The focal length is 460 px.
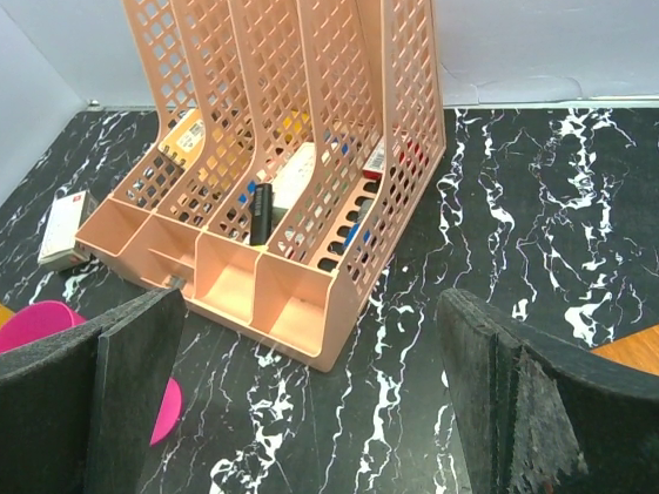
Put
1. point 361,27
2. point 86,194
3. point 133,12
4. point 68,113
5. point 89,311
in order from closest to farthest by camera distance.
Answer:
1. point 361,27
2. point 133,12
3. point 89,311
4. point 86,194
5. point 68,113

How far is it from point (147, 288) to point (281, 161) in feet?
0.73

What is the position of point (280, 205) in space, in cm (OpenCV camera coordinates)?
(-5.5, -4.6, 51.6)

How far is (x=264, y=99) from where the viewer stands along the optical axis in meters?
0.52

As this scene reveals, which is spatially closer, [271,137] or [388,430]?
[388,430]

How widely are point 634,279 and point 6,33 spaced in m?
0.98

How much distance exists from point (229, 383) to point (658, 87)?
0.59 m

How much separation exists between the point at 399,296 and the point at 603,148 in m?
0.29

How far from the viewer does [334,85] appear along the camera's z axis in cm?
47.1

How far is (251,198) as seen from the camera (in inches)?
20.87

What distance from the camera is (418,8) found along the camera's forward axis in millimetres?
406

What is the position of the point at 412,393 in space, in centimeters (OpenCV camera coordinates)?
(7.6, 13.3, 41.8)

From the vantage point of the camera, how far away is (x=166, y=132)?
596 mm

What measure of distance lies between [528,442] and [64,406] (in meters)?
0.09

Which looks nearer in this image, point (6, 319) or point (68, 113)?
point (6, 319)

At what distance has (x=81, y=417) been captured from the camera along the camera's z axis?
0.09 m

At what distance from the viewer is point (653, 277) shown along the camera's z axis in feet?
1.38

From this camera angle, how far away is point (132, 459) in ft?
0.37

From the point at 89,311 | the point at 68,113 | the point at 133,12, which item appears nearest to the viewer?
the point at 133,12

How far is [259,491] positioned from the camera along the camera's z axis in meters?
0.41

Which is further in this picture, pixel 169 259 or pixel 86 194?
pixel 86 194

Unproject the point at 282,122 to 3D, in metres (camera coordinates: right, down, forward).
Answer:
(-0.056, -0.148, 0.550)

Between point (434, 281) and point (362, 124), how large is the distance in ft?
0.67
